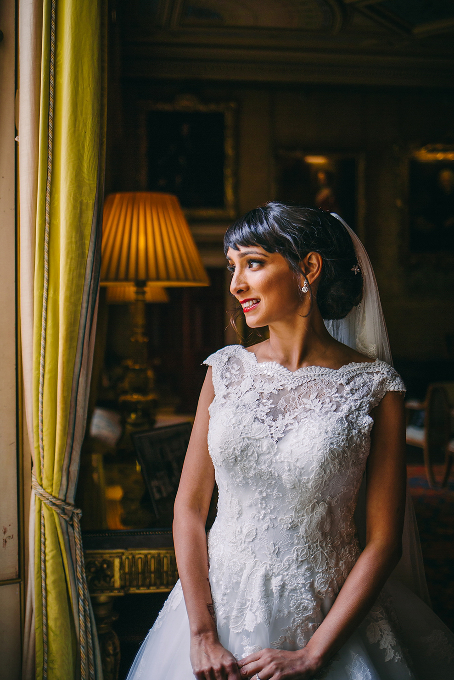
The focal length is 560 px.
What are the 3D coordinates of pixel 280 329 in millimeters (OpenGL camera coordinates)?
(143, 29, -1494)

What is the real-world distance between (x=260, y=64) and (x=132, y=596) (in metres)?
7.27

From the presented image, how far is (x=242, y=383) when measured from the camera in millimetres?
1459

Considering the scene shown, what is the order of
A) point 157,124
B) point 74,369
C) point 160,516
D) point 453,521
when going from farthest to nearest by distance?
point 157,124, point 453,521, point 160,516, point 74,369

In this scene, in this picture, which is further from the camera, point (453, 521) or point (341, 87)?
point (341, 87)

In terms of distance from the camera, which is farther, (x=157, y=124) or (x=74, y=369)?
(x=157, y=124)

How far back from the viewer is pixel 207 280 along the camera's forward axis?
2473 mm

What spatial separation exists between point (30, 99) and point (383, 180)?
7.64 metres

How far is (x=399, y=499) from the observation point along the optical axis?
133 cm

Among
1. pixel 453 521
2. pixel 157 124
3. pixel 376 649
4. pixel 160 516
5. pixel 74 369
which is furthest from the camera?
pixel 157 124

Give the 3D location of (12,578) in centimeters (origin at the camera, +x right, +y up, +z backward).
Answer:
(-61, -68, -160)

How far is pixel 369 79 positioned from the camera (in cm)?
786

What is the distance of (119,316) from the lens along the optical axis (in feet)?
26.2

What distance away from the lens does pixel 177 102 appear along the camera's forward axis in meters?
7.73

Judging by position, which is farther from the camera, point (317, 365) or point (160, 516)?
point (160, 516)

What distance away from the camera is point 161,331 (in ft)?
27.0

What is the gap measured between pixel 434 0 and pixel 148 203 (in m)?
5.80

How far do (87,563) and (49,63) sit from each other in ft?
4.69

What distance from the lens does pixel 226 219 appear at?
8.00 m

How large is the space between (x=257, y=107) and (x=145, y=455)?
23.5 feet

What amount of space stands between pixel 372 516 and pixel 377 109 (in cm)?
815

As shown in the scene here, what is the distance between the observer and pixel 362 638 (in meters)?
1.30

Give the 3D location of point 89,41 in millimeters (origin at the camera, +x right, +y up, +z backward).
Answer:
(-374, 812, -1494)
